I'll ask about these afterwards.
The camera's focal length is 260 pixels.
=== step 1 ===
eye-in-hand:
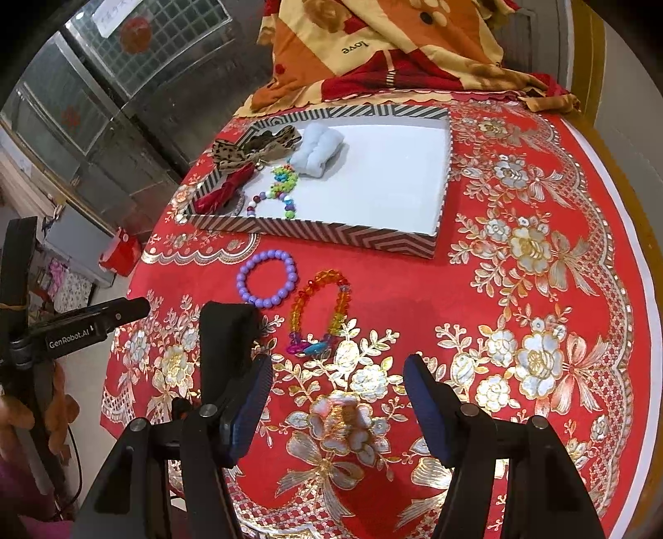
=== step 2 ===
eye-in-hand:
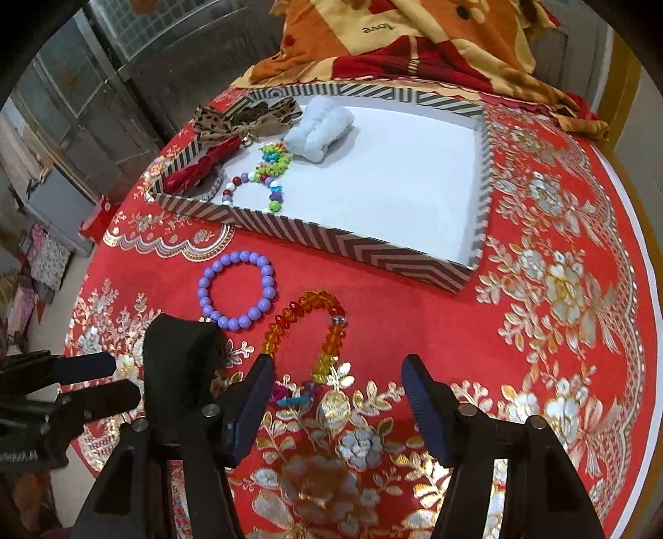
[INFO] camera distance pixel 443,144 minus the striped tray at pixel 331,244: 1.9 in.
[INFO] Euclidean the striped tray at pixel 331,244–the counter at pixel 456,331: 4.0 in.
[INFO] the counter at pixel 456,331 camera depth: 5.9 in.
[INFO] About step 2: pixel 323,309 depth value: 6.8 in.
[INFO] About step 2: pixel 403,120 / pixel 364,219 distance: 6.5 in.
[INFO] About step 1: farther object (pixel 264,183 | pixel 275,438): Pixel 264,183.
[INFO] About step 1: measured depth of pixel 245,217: 9.9 in.
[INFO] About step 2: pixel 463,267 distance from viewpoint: 5.0 in.
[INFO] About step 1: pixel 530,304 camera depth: 6.7 in.
